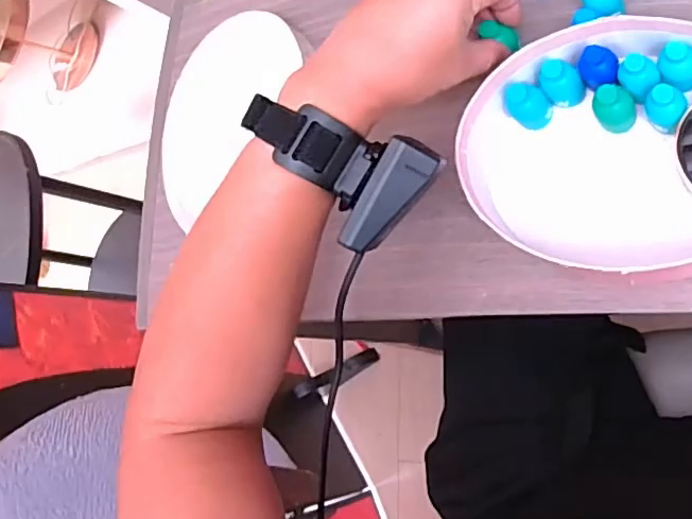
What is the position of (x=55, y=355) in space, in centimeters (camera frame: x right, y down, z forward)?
(-39.0, 11.1, 80.2)

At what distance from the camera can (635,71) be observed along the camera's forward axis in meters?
0.352

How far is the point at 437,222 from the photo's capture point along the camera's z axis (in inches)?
17.73

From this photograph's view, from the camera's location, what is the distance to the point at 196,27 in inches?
24.85

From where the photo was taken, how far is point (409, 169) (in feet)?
1.154

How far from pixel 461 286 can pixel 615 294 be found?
105 millimetres

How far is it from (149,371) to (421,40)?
0.231m

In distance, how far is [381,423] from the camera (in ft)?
3.887

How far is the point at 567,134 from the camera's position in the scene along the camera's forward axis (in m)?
0.410

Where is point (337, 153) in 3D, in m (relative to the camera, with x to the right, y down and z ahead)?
(-0.006, -0.056, 0.346)

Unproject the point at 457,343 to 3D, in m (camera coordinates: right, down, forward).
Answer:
(0.105, 0.079, 0.609)

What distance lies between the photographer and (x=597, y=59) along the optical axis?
0.365 metres

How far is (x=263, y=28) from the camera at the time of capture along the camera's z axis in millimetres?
525

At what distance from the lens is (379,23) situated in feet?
1.138
